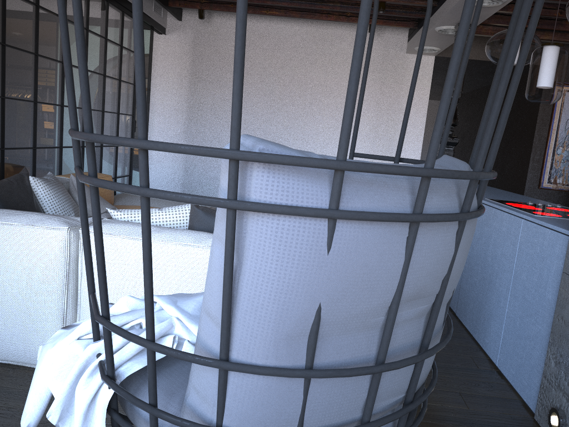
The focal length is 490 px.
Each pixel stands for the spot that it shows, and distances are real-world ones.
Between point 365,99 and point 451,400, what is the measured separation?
530 cm

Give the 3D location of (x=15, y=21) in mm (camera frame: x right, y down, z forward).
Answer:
(-2000, -1446, 3660)

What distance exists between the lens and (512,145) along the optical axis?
7596 mm

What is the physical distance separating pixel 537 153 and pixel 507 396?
5450mm

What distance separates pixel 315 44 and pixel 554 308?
556cm

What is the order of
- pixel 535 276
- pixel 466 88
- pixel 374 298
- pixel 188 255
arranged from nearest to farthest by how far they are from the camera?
pixel 374 298 → pixel 188 255 → pixel 535 276 → pixel 466 88

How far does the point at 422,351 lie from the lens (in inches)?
29.6

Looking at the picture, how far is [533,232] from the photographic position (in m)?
2.39

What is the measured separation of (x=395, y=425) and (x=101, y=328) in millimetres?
530

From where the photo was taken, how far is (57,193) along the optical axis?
3.06m

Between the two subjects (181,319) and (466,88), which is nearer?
(181,319)

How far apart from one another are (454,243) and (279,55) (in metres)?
6.62

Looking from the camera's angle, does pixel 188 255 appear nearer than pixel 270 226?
No

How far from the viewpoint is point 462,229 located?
0.71 m

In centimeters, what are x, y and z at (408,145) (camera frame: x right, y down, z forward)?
(175, -101, 698)

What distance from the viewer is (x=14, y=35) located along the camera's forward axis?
3665 mm

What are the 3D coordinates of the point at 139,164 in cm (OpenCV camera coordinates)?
(-18, -6, 60)

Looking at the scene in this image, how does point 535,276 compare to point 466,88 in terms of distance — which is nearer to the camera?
point 535,276

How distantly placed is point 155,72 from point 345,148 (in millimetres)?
7073

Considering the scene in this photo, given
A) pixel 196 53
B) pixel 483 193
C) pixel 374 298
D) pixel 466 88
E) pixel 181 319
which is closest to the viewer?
pixel 374 298

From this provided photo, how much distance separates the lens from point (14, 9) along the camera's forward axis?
3632 mm

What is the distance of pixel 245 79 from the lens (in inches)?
275

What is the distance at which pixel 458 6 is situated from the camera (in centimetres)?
440
